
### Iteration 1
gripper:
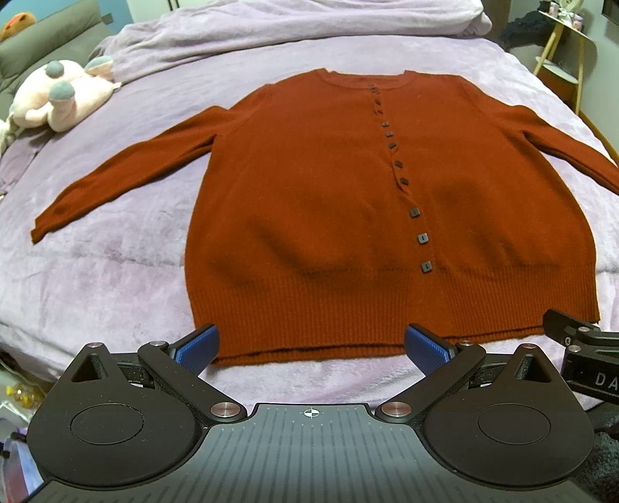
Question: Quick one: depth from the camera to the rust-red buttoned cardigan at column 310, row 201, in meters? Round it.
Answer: 0.29 meters.


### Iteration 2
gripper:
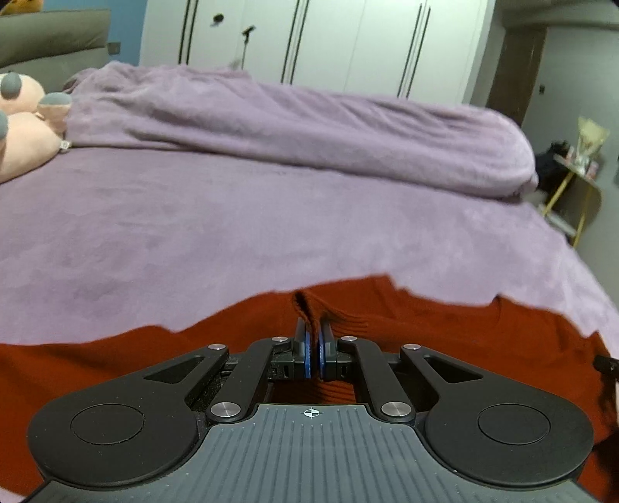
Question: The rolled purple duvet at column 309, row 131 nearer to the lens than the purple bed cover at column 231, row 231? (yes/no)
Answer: No.

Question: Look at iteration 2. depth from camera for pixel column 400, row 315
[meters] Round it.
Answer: 0.26 meters.

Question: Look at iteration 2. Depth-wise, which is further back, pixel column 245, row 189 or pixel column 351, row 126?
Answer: Pixel column 351, row 126.

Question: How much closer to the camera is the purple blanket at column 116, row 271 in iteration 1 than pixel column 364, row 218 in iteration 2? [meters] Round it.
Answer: 0.13 meters.

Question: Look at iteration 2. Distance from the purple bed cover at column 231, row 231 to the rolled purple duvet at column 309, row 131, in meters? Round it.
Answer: 0.32 meters.

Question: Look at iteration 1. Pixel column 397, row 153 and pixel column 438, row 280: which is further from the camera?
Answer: Pixel column 397, row 153.

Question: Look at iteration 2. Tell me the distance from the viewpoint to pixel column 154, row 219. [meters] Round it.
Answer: 0.33 meters.

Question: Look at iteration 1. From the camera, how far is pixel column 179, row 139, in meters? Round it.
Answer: 0.40 meters.

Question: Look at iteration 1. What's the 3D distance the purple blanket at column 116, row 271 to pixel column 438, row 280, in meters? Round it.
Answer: 0.36 meters.

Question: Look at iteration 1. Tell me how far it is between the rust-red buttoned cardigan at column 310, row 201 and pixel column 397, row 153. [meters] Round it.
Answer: 0.13 meters.

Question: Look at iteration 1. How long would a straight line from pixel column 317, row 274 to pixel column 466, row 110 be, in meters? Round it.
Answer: 0.39 meters.

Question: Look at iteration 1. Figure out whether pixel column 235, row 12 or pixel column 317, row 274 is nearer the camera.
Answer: Pixel column 317, row 274.

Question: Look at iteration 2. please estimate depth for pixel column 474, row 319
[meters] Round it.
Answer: 0.27 meters.

